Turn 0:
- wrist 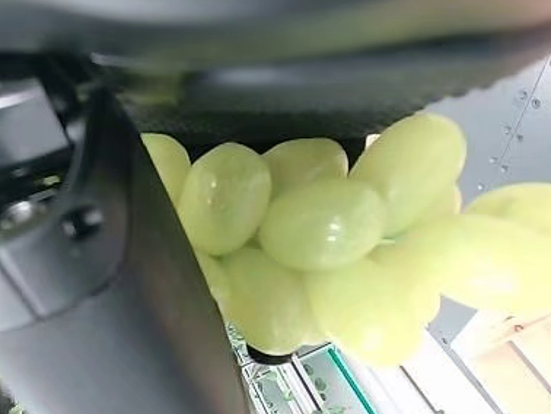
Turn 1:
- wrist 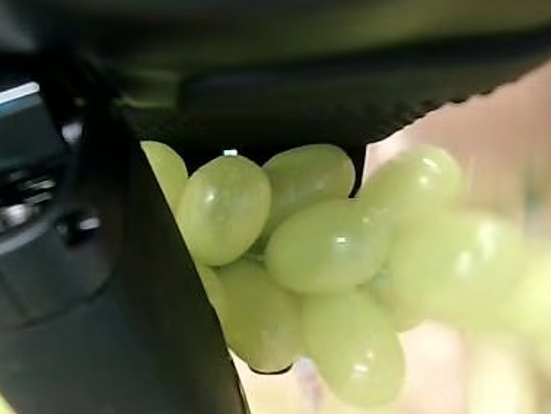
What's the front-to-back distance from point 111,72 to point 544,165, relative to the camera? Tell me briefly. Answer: Estimated 144 mm.
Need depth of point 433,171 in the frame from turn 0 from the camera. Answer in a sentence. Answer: The camera is 104 mm from point 433,171 in the frame from turn 0.
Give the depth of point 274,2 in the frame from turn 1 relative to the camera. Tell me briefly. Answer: About 47 mm.
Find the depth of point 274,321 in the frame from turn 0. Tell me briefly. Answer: Maybe 99 mm.
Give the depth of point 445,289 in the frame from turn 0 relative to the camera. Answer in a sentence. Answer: Point 445,289 in the frame from turn 0 sits about 100 mm away.
